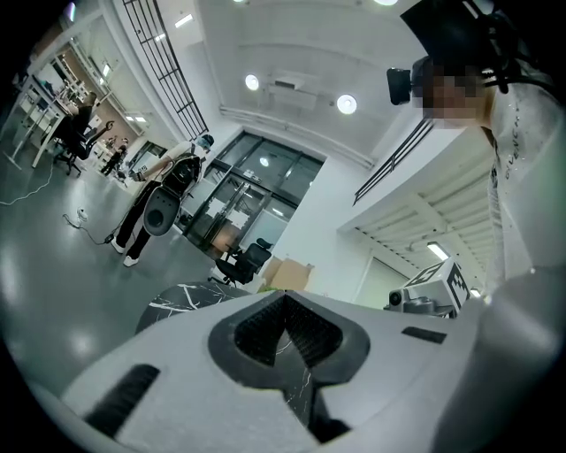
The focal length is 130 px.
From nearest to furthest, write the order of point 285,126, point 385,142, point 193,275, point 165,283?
point 165,283 → point 193,275 → point 385,142 → point 285,126

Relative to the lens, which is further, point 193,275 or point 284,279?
point 284,279

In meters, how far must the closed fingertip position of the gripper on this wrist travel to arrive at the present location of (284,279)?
3.05

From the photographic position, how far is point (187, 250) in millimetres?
2997

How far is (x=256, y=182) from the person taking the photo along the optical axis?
3875mm

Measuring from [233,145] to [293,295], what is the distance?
557.9 centimetres

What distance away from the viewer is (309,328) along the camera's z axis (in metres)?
0.07

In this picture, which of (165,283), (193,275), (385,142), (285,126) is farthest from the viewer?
(285,126)

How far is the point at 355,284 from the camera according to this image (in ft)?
9.71

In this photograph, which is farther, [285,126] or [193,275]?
[285,126]

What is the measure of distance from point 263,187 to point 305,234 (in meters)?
1.89

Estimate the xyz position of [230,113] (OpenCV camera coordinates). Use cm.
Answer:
(-208.8, -435.7, 408.8)

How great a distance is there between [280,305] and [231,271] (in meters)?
2.12

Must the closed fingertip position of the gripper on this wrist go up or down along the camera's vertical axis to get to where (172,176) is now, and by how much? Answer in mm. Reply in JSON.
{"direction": "up", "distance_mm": 474}

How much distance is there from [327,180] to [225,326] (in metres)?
4.01

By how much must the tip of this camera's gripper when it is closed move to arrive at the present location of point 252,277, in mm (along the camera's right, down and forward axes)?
(-530, 802, 1982)

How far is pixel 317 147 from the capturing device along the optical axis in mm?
3906

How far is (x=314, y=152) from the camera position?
13.013 feet

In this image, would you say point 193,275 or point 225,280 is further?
point 193,275

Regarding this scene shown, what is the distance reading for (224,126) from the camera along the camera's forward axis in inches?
165.52

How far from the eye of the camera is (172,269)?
80.52 inches

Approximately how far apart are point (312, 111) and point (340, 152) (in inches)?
59.10

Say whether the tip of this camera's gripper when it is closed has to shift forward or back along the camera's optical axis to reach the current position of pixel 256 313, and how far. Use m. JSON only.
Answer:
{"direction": "back", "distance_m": 0.039}

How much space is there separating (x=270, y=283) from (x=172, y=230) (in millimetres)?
3316

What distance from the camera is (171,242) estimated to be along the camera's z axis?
2782 mm

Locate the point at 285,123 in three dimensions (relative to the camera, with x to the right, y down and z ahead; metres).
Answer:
(0.034, -3.328, 3.727)

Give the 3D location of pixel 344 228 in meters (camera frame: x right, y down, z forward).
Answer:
(1.503, 0.077, 3.164)
